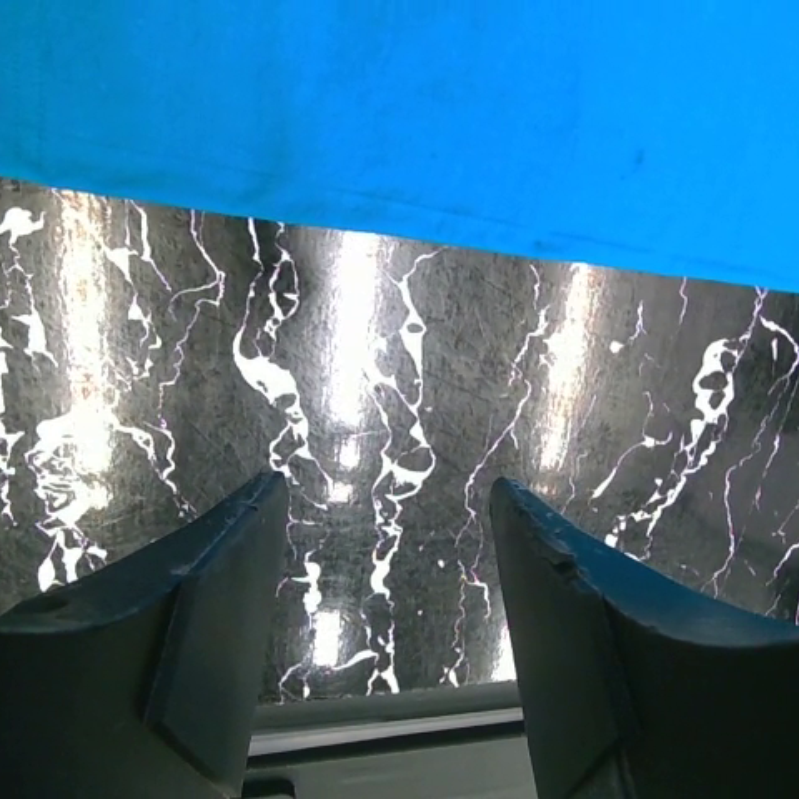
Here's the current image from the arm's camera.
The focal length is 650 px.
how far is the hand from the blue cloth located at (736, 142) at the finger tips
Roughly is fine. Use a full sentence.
The gap between the jaw tips and the blue cloth located at (736, 142) is about 23 centimetres.
